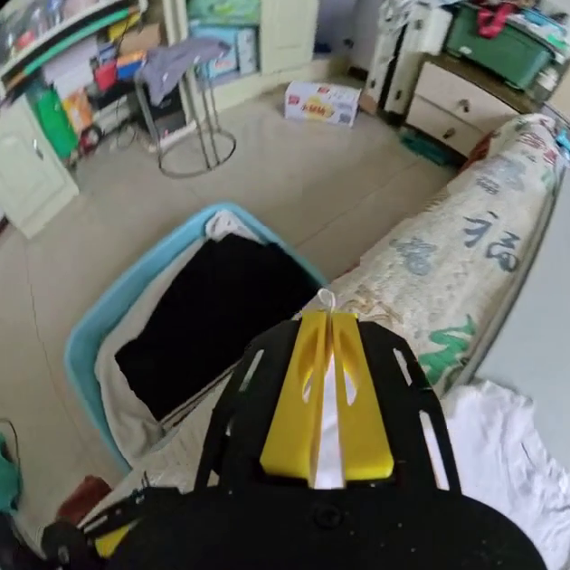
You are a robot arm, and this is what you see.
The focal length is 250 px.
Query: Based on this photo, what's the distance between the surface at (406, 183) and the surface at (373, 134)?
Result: about 45.8 centimeters
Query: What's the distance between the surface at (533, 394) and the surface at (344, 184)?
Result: about 109.3 centimeters
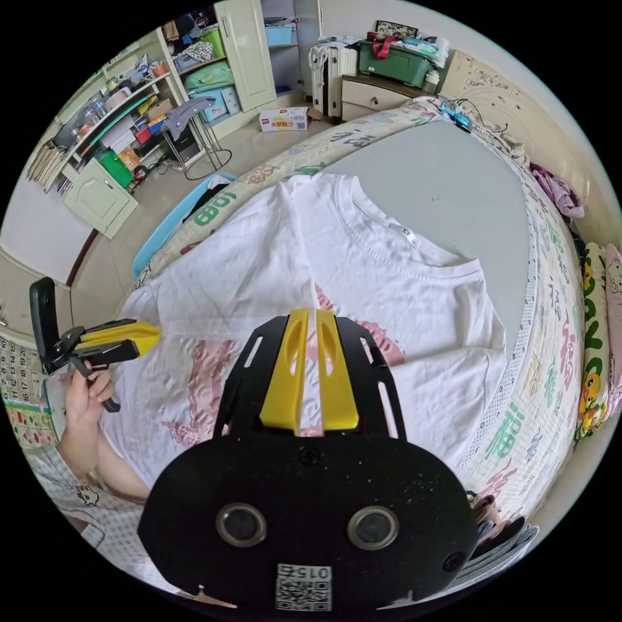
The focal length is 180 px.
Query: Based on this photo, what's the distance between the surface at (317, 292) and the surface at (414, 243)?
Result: about 16.9 centimeters
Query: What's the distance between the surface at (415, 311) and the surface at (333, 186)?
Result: about 24.1 centimeters
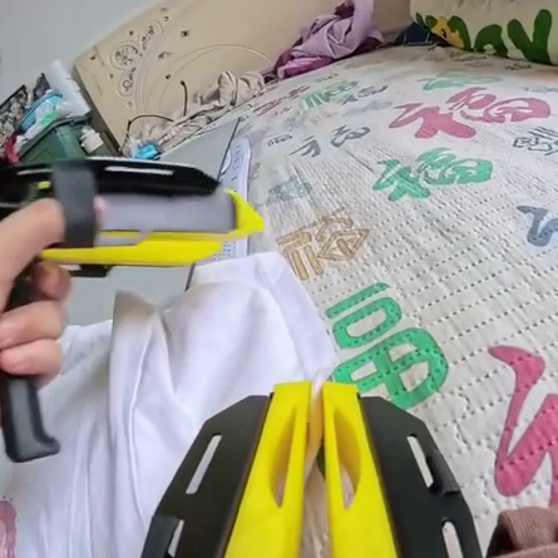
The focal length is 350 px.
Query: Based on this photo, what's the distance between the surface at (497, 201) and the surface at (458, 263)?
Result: about 8.5 centimeters
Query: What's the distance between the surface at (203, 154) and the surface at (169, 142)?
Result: about 65.8 centimeters
